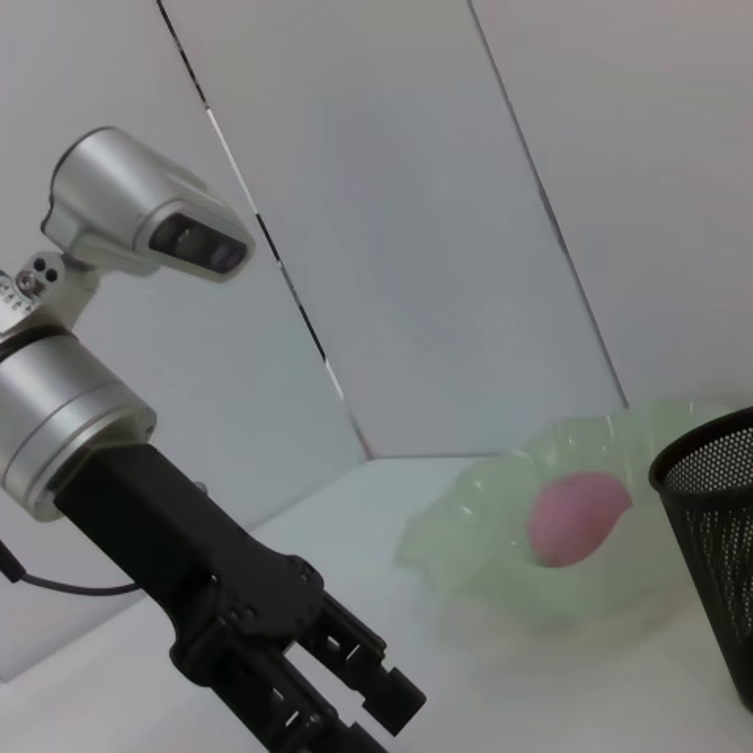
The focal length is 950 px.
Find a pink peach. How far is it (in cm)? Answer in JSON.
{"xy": [576, 515], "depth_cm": 55.0}
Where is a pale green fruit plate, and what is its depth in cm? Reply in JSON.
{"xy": [483, 542], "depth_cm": 59.8}
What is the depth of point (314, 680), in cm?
57.7
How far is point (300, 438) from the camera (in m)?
0.982
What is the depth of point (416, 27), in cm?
68.2
